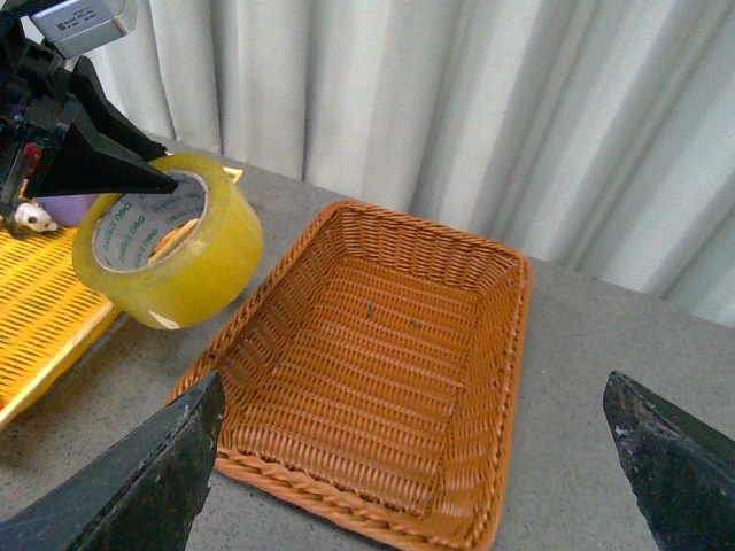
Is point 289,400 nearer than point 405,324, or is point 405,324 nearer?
point 289,400

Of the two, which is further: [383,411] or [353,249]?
[353,249]

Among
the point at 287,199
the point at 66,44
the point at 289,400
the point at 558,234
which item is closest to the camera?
the point at 66,44

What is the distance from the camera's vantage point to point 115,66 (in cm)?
68.0

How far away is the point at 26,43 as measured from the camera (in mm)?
233

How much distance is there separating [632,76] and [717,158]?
5.19 inches

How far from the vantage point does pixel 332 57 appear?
591 millimetres

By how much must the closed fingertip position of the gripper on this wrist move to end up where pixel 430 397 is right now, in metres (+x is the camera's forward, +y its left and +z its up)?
(0.317, -0.049, -0.084)

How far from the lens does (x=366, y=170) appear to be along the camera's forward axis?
648 mm

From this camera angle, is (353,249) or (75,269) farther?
(353,249)

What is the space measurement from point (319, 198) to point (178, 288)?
1.422 feet

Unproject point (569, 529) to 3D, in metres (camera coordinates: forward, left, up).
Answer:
(0.356, -0.158, -0.196)

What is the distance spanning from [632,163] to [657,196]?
2.02 inches

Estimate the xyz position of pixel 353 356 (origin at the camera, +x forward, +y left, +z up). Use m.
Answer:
(0.445, 0.015, -0.073)

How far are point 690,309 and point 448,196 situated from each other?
36.5cm

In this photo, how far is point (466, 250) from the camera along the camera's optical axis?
0.531m

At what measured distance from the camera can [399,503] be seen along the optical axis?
0.342 metres

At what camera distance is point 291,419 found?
1.247 feet

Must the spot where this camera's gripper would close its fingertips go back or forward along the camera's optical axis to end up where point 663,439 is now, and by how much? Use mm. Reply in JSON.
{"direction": "back", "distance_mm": 19}

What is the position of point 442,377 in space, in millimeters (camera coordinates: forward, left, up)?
(438, -71, -92)

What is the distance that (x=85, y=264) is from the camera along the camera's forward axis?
0.278 meters

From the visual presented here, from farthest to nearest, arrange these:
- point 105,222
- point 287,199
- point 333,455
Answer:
point 287,199, point 333,455, point 105,222

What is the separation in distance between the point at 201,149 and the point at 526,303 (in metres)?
0.567

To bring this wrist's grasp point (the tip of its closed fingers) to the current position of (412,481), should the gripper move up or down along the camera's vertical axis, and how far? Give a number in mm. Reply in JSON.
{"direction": "down", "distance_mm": 134}

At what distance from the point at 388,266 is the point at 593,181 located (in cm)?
27.5

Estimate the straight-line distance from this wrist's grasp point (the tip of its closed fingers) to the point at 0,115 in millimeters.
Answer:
247

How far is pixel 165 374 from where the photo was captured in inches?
16.35
